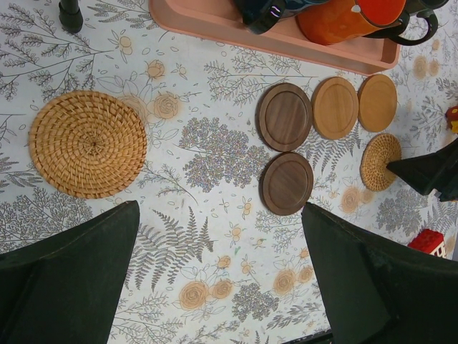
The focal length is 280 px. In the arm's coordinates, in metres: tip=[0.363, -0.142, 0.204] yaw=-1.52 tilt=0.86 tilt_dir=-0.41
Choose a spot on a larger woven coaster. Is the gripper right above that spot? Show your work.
Larger woven coaster: at (88, 137)
Going straight down, the gripper lands at: (146, 170)
Gap right in the image ≈ -0.057 m
Gap up in the image ≈ 0.036 m
Image right, in the arm's axes = (cos(yaw), sin(yaw)) = (cos(-1.52), sin(-1.52)) = (0.051, -0.999)
Image up, in the arm's axes = (-sin(yaw), cos(yaw)) = (0.999, 0.051)
Move = gap right · image right + gap up · image up = -0.057 · (0.051, -0.999) + 0.036 · (0.999, 0.051) = (0.033, 0.059) m
New position = tip + move = (0.363, -0.142) + (0.033, 0.059) = (0.396, -0.083) m
Distance to move = √(0.033² + 0.059²) = 0.068 m
Lined up (within 0.02 m)? 0.068 ≥ 0.02, so no
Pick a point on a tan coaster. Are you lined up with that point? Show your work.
Tan coaster: at (377, 94)
Going straight down, the gripper lands at: (146, 170)
Gap right in the image ≈ 0.359 m
Gap up in the image ≈ 0.106 m
Image right, in the arm's axes = (cos(yaw), sin(yaw)) = (cos(-1.52), sin(-1.52)) = (0.051, -0.999)
Image up, in the arm's axes = (-sin(yaw), cos(yaw)) = (0.999, 0.051)
Move = gap right · image right + gap up · image up = 0.359 · (0.051, -0.999) + 0.106 · (0.999, 0.051) = (0.124, -0.353) m
New position = tip + move = (0.363, -0.142) + (0.124, -0.353) = (0.487, -0.495) m
Distance to move = √(0.124² + (-0.353)²) = 0.374 m
Lined up (within 0.02 m)? 0.374 ≥ 0.02, so no
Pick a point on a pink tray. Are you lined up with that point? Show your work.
Pink tray: at (212, 19)
Going straight down, the gripper lands at: (146, 170)
Gap right in the image ≈ 0.059 m
Gap up in the image ≈ 0.153 m
Image right, in the arm's axes = (cos(yaw), sin(yaw)) = (cos(-1.52), sin(-1.52)) = (0.051, -0.999)
Image up, in the arm's axes = (-sin(yaw), cos(yaw)) = (0.999, 0.051)
Move = gap right · image right + gap up · image up = 0.059 · (0.051, -0.999) + 0.153 · (0.999, 0.051) = (0.156, -0.051) m
New position = tip + move = (0.363, -0.142) + (0.156, -0.051) = (0.519, -0.193) m
Distance to move = √(0.156² + (-0.051)²) = 0.164 m
Lined up (within 0.02 m)? 0.164 ≥ 0.02, so no
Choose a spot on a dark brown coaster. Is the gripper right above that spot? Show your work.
Dark brown coaster: at (285, 117)
Going straight down, the gripper lands at: (146, 170)
Gap right in the image ≈ 0.179 m
Gap up in the image ≈ 0.063 m
Image right, in the arm's axes = (cos(yaw), sin(yaw)) = (cos(-1.52), sin(-1.52)) = (0.051, -0.999)
Image up, in the arm's axes = (-sin(yaw), cos(yaw)) = (0.999, 0.051)
Move = gap right · image right + gap up · image up = 0.179 · (0.051, -0.999) + 0.063 · (0.999, 0.051) = (0.072, -0.176) m
New position = tip + move = (0.363, -0.142) + (0.072, -0.176) = (0.435, -0.318) m
Distance to move = √(0.072² + (-0.176)²) = 0.190 m
Lined up (within 0.02 m)? 0.190 ≥ 0.02, so no
